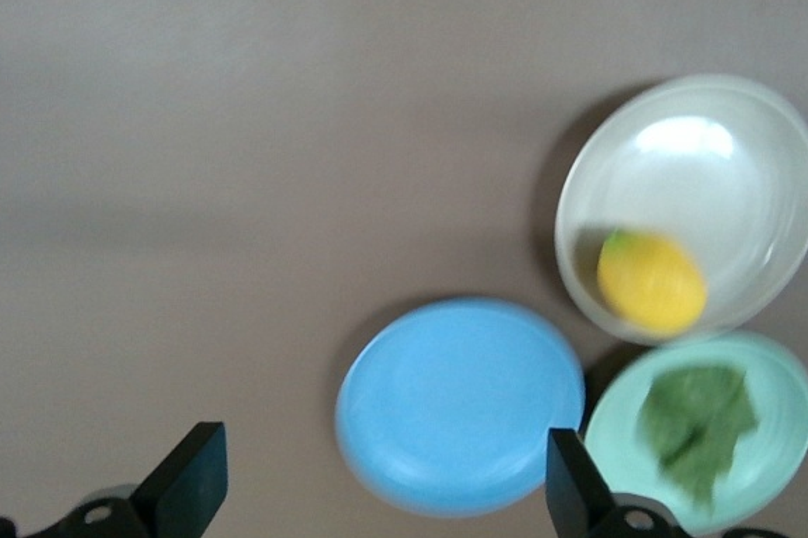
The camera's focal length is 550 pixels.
Determine the physical width of the lemon near (652, 284).
A: 4 cm
B: 16 cm
C: 8 cm
D: 34 cm
C: 8 cm
Depth reading at the lemon near (652, 284)?
A: 18 cm
B: 12 cm
C: 26 cm
D: 37 cm
D: 37 cm
